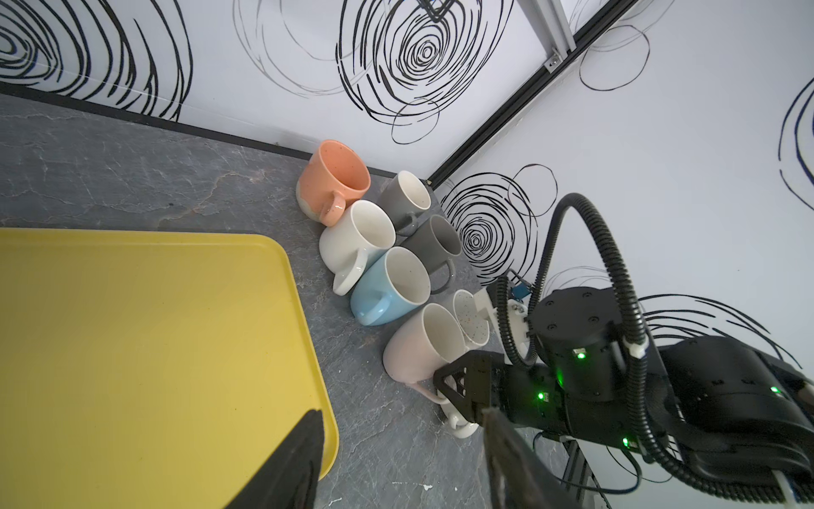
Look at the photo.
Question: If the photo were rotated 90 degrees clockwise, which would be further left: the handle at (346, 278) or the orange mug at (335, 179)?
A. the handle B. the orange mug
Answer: A.

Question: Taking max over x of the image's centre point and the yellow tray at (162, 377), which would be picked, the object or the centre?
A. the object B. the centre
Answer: B.

